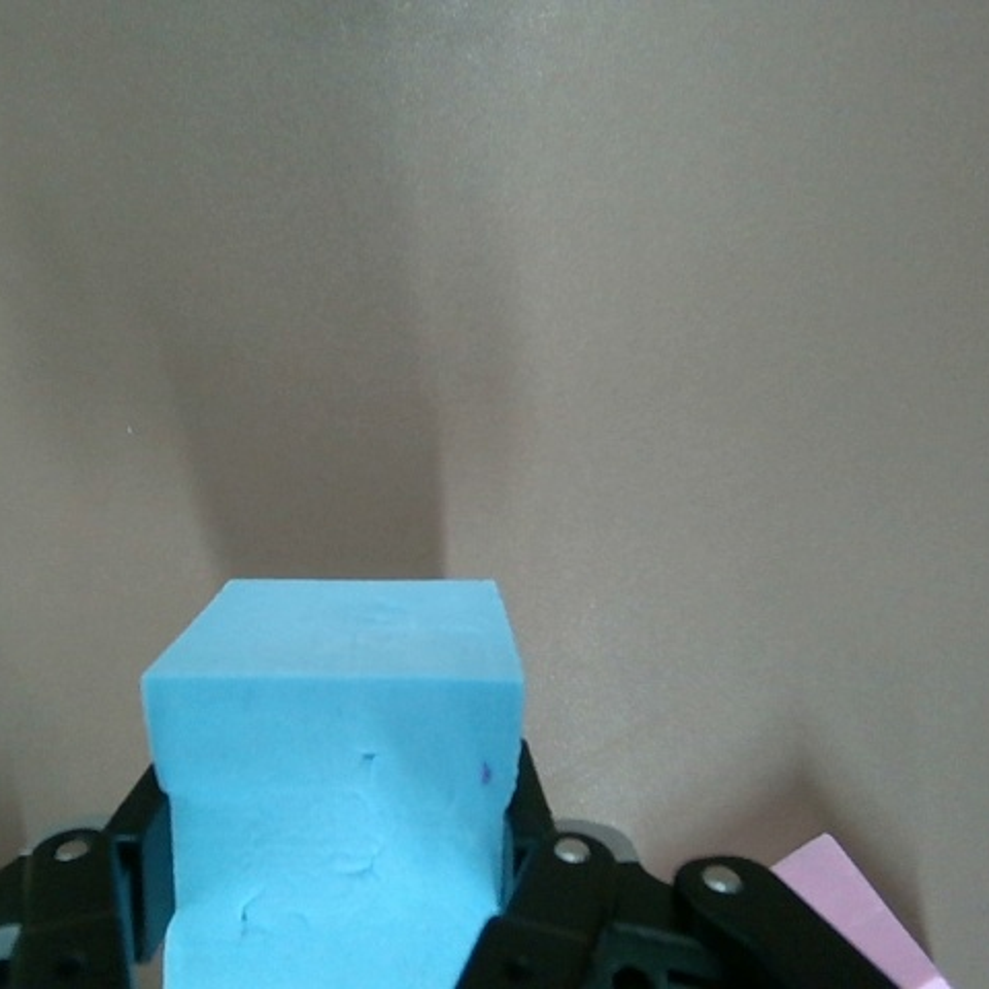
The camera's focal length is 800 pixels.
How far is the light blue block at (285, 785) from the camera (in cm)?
13.1
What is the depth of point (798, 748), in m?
0.241
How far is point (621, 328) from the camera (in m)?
0.224
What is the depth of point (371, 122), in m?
0.219
